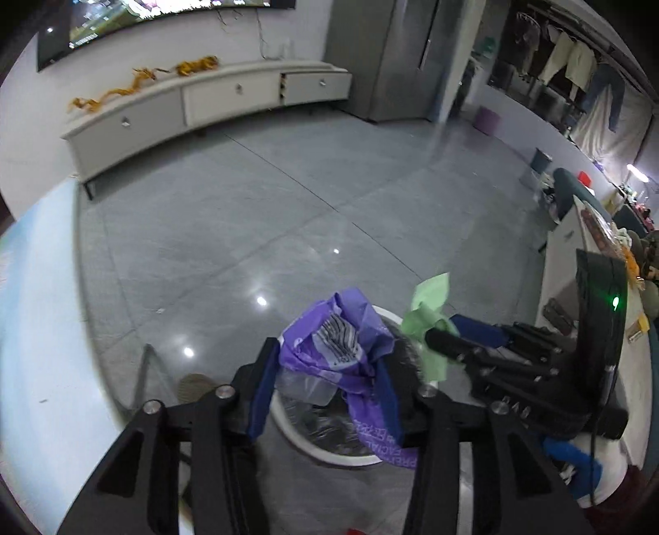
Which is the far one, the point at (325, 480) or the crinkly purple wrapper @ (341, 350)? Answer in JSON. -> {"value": "point at (325, 480)"}
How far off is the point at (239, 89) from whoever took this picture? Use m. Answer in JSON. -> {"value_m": 1.029}
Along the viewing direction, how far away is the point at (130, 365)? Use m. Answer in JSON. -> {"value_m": 0.485}
